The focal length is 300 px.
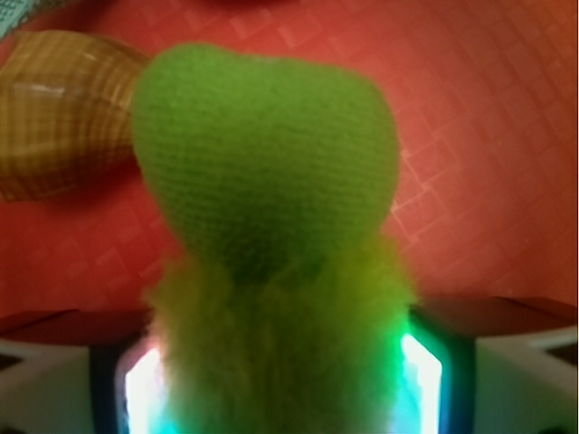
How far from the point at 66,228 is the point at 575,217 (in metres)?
0.124

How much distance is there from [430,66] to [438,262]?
0.045 meters

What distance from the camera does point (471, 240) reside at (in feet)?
0.215

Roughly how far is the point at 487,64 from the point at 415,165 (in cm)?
3.0

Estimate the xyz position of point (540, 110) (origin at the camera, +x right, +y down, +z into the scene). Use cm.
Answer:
(6.3, -2.6, 6.4)

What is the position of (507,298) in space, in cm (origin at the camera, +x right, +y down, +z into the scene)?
(5.3, 1.8, 6.4)

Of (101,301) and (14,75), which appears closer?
(14,75)

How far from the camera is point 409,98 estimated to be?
6.6 centimetres

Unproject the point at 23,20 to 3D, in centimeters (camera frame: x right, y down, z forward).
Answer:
(-5.2, -4.2, 5.3)

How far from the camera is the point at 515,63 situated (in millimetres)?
64

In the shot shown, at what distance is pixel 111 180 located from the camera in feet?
0.231

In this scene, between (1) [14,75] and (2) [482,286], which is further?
(2) [482,286]

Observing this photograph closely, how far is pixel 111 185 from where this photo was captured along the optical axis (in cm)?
7.0

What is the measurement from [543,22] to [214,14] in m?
0.082

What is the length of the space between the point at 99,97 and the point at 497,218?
3.35 inches

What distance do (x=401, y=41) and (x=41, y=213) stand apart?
0.097 meters

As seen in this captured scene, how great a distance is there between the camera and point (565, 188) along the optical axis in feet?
0.209

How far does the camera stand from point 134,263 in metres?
0.070

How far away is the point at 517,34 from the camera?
64 millimetres

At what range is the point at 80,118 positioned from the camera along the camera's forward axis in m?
0.049
